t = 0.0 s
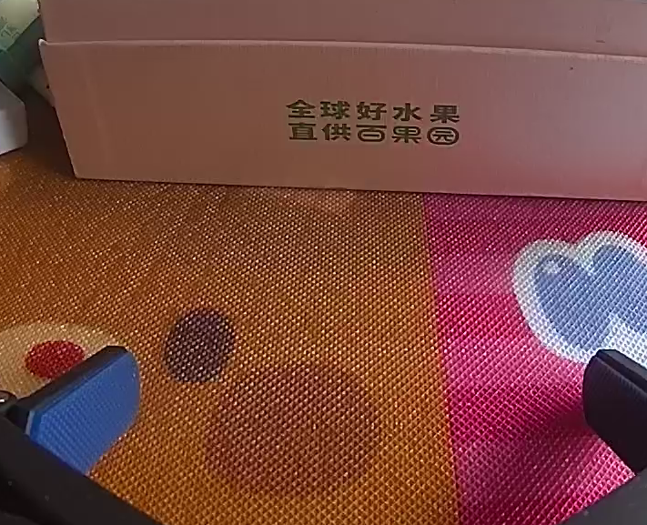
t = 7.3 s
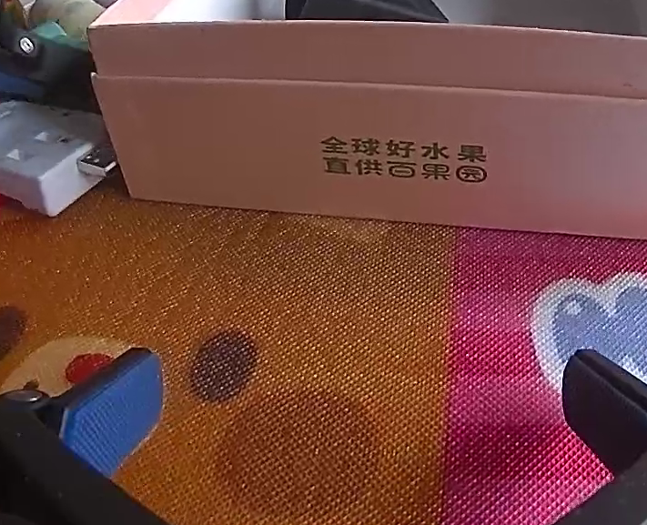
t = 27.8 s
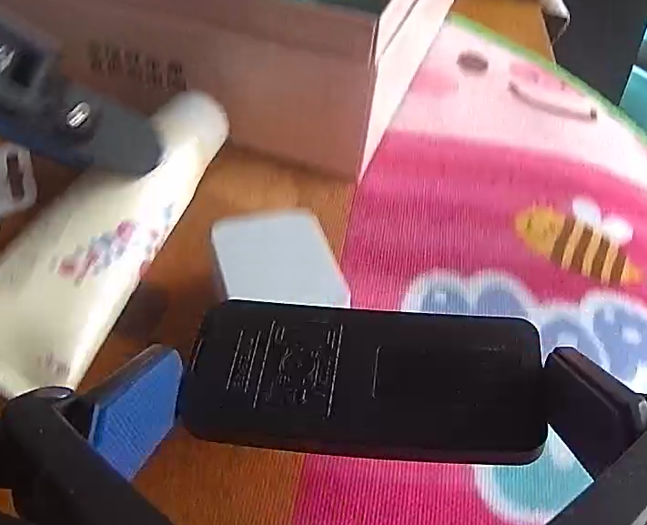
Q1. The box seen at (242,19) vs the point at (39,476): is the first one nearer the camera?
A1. No

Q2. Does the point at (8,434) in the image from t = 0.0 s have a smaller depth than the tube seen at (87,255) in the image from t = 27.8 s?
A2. Yes

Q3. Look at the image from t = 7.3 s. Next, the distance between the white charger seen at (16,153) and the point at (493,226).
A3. 16.9 centimetres

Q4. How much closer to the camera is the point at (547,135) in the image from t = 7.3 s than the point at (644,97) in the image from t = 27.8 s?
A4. 99.4 centimetres

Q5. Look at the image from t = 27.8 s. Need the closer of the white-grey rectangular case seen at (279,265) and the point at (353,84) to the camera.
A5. The white-grey rectangular case seen at (279,265)

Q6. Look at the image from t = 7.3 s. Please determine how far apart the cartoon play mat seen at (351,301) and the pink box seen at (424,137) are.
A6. 5.0 centimetres

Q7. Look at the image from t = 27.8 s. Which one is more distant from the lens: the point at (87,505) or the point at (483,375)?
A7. The point at (483,375)

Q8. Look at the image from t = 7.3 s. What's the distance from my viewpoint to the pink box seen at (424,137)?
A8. 18.6 centimetres

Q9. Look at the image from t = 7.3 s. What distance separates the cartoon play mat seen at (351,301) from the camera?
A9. 19.2 centimetres

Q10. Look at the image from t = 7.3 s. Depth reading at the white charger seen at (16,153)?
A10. 22.9 centimetres

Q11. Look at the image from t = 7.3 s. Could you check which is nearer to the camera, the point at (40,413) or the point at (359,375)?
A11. The point at (40,413)

